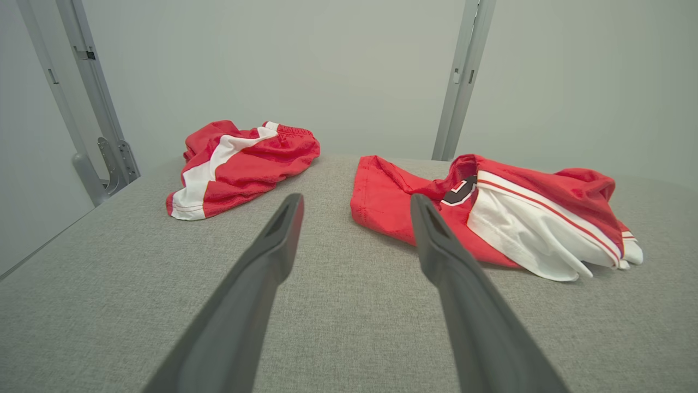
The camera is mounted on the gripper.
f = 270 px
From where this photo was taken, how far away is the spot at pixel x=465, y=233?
26.6 cm
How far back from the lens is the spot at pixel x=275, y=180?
34.9 cm
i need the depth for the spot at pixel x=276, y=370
17.9 cm
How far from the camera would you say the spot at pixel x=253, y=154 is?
38.7 cm
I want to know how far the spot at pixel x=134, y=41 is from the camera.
60.9 cm
